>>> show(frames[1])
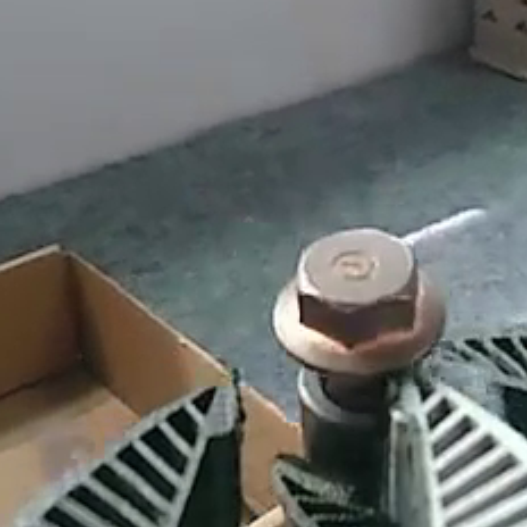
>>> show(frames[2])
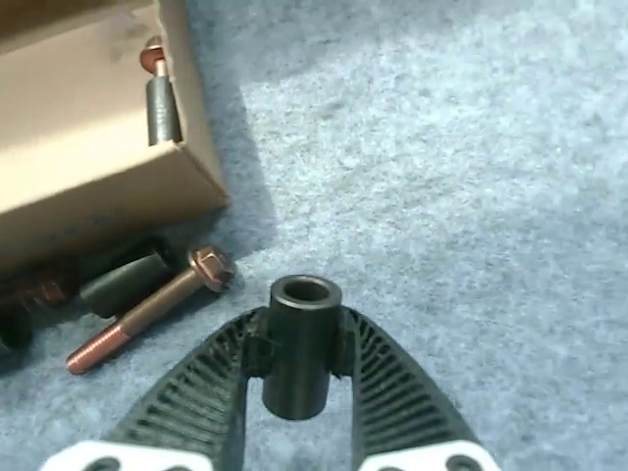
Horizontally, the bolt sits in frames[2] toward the left.
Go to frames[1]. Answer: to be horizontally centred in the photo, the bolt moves left.
